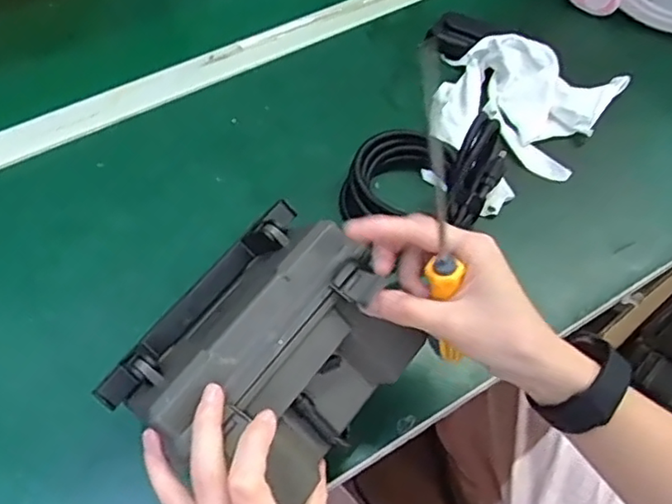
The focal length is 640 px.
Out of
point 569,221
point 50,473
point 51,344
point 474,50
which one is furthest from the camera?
point 474,50

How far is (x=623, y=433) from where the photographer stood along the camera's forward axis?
0.429m

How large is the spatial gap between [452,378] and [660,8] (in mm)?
491

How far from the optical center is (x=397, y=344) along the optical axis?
40.8 centimetres

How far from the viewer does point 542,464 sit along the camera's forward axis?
0.670 metres

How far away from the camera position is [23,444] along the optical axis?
46.9 cm

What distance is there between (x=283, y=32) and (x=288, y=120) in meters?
0.108

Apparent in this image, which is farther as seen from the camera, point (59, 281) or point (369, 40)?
point (369, 40)

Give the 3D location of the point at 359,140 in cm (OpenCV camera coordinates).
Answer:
(2.3, -10.9, 62.8)

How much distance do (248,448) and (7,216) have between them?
364 mm

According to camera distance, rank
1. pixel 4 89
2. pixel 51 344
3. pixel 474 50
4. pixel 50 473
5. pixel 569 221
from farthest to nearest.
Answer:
pixel 4 89, pixel 474 50, pixel 569 221, pixel 51 344, pixel 50 473

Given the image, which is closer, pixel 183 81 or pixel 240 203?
pixel 240 203

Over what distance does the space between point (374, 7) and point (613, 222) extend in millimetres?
348

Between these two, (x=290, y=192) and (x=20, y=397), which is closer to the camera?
(x=20, y=397)

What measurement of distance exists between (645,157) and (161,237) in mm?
463

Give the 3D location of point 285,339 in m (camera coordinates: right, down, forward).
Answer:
(-0.030, 0.052, 0.385)

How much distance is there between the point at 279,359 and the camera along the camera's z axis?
38.6 centimetres

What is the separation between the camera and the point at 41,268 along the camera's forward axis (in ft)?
1.787

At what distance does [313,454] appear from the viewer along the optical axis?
1.316ft

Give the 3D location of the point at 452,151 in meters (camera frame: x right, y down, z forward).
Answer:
(0.105, -0.091, 0.580)

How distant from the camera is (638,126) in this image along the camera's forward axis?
2.073 feet

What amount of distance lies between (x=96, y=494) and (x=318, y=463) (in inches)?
6.48

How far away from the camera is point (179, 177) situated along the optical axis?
1.946 feet
